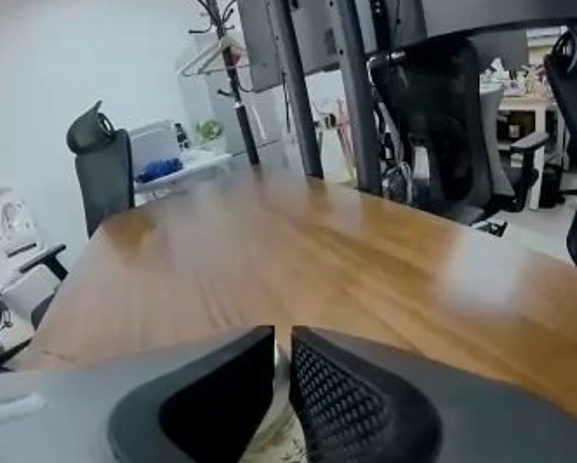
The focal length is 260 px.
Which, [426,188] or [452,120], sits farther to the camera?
[452,120]

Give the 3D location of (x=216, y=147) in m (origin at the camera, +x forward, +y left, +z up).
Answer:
(1.228, 0.362, 0.418)

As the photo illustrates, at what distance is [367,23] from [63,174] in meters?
2.310

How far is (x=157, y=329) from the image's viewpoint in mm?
261

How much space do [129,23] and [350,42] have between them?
2.263m

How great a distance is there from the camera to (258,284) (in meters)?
0.302

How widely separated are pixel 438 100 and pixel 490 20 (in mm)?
622

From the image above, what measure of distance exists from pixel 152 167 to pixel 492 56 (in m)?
2.751

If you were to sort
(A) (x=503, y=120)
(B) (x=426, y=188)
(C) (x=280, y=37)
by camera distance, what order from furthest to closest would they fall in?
1. (A) (x=503, y=120)
2. (B) (x=426, y=188)
3. (C) (x=280, y=37)

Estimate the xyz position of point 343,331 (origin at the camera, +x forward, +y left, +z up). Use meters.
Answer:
(0.216, -0.046, -0.086)

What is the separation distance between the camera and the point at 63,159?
162.0cm

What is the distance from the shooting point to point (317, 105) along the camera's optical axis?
175.3 cm

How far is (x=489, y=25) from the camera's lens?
0.791 ft

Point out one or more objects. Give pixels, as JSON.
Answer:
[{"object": "white cup", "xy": [271, 444]}]

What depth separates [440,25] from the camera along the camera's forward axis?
29.9cm

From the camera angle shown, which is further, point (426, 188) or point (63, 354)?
point (426, 188)

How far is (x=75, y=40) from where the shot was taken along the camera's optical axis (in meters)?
1.383

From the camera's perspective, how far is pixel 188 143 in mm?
2037
